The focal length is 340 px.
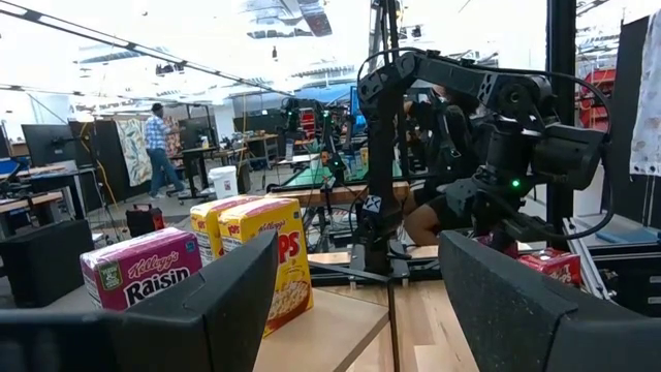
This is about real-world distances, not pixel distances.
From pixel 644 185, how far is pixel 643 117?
0.61 meters

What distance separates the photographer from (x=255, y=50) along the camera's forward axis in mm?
4876

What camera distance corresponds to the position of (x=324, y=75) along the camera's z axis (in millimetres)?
5028

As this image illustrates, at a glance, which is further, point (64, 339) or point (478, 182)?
point (478, 182)

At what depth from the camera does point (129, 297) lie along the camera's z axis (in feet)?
0.76

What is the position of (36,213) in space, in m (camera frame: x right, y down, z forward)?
(-2.780, 0.232, 3.111)

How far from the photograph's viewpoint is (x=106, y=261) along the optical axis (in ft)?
0.74

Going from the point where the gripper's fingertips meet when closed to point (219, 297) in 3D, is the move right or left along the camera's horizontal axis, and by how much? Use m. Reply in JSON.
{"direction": "left", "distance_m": 0.031}

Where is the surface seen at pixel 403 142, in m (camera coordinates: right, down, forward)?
(0.386, -0.254, 1.827)

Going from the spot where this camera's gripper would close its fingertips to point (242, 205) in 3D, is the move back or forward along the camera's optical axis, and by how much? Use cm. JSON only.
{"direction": "forward", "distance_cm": 23.2}

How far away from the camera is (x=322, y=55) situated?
4.92 metres

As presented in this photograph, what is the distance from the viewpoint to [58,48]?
412.3 cm

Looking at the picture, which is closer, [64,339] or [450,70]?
[64,339]

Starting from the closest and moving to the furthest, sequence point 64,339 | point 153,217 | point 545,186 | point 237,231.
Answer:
point 64,339
point 237,231
point 545,186
point 153,217

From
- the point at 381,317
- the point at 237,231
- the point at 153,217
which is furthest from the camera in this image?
the point at 153,217

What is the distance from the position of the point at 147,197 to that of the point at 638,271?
17.547 ft

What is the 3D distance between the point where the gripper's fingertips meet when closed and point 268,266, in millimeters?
33

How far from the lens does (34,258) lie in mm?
2522

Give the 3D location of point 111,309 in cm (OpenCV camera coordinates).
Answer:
(-15.0, 8.2, 22.4)

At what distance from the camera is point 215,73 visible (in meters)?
4.92

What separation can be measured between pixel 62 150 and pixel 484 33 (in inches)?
208.77

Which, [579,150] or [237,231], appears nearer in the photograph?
[237,231]

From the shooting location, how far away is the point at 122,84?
4.63 meters

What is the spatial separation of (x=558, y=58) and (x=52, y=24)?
15.056 ft

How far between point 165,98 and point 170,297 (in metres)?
5.70

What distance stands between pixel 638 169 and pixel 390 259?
3545 mm

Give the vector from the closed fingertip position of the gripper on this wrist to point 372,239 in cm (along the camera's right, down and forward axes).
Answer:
(7.2, 8.5, 58.2)
